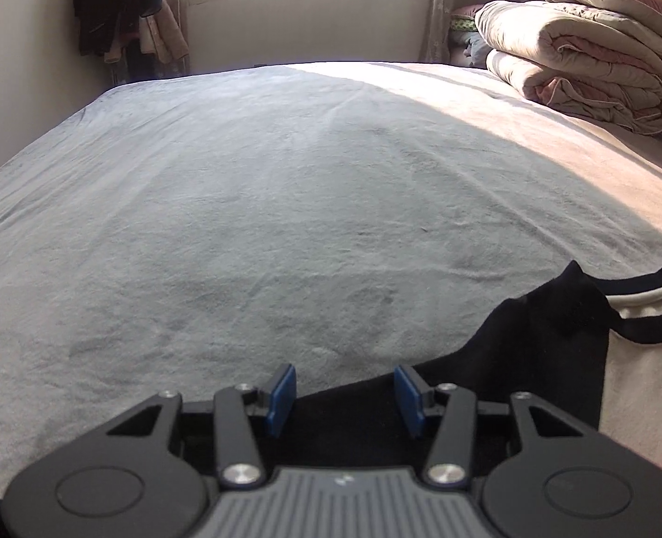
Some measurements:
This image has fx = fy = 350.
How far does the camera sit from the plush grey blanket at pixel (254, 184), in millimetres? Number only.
327

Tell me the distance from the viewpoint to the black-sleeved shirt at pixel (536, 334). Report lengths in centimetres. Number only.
16.4

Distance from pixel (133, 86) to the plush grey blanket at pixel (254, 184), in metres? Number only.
1.193

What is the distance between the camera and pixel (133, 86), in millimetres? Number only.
1065

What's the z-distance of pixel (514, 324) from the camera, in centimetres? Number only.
16.0

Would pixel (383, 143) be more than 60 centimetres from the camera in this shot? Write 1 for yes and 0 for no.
0

